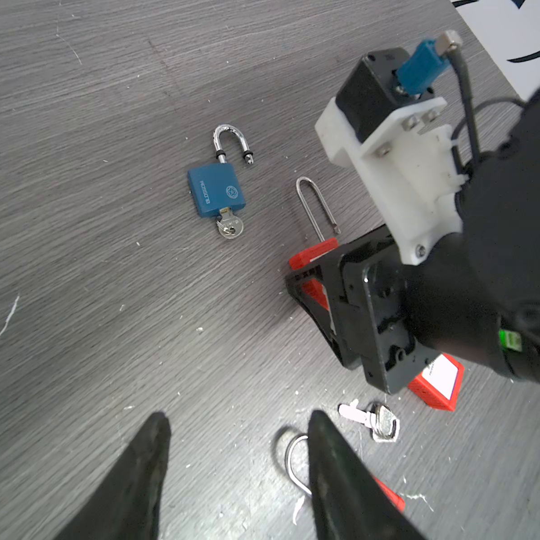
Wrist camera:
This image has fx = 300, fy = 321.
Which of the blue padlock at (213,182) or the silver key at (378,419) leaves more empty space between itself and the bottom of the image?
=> The blue padlock
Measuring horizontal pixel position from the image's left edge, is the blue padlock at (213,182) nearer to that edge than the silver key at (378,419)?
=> Yes
